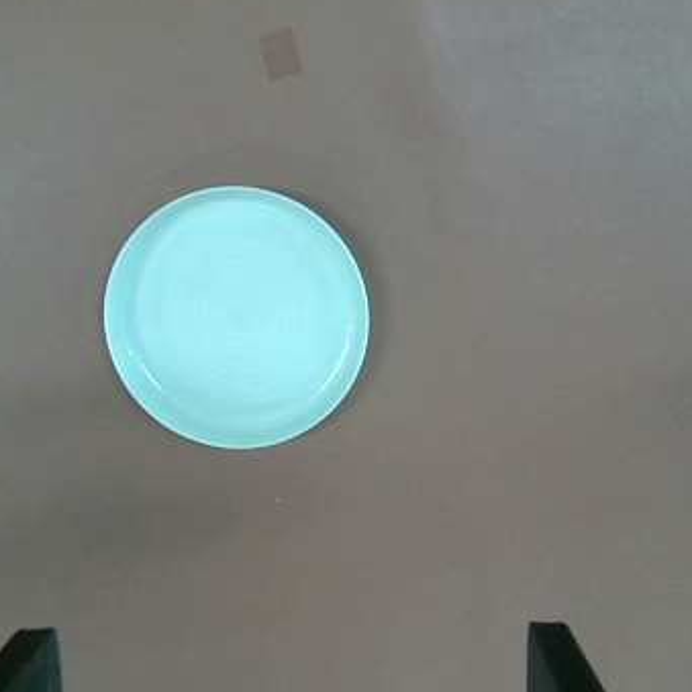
How far vertically does the plate at pixel (233, 290) sit from the gripper's forward line, in the gripper's own frame? Use a full sentence. On the wrist cam picture, the plate at pixel (233, 290) is away from where the fingers aim, vertically, by 6.3 cm up.
What distance separates the plate at pixel (233, 290) from the camera? Use a full sentence. The distance from the camera to the plate at pixel (233, 290) comes out to 56.1 cm.
Measure the sideways offset of the plate at pixel (233, 290) from the jaws. Use a full sentence. The side offset from the fingertips to the plate at pixel (233, 290) works out to 7.1 cm left.
